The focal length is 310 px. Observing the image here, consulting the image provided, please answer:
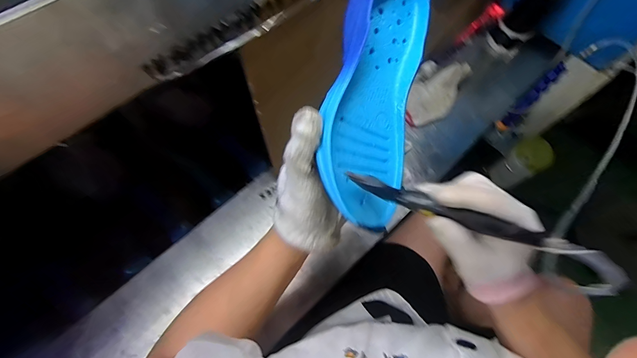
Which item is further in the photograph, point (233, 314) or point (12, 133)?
point (12, 133)

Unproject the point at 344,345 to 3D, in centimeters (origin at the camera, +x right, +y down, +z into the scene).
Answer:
(2.1, 13.1, 24.8)

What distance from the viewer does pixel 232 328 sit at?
29.2 cm

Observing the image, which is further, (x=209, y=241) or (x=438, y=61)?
(x=438, y=61)

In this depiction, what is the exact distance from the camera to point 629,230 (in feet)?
3.933

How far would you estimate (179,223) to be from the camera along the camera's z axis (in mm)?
580

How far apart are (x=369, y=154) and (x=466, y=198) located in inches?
3.84

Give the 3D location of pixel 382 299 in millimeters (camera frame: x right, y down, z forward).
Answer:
(85, 160, 414)

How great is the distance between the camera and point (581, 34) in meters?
0.668

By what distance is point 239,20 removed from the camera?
0.954ft

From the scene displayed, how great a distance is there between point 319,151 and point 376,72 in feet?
0.306

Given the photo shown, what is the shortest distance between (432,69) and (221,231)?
50.9cm

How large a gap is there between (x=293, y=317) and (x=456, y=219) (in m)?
0.386

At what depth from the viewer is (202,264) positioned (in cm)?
51.6

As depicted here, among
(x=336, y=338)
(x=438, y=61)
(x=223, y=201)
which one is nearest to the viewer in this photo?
(x=336, y=338)

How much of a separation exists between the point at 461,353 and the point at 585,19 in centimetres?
76.6

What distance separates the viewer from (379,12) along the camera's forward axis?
11.27 inches

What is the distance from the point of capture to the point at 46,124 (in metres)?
0.395

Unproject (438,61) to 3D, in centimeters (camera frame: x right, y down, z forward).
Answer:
(26.6, -26.2, 69.3)

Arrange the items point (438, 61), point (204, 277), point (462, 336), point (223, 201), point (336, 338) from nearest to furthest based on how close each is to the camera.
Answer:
point (336, 338), point (462, 336), point (204, 277), point (223, 201), point (438, 61)

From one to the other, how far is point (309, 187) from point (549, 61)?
2.455 feet

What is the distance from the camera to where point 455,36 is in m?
0.691

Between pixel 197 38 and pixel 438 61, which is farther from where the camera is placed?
pixel 438 61
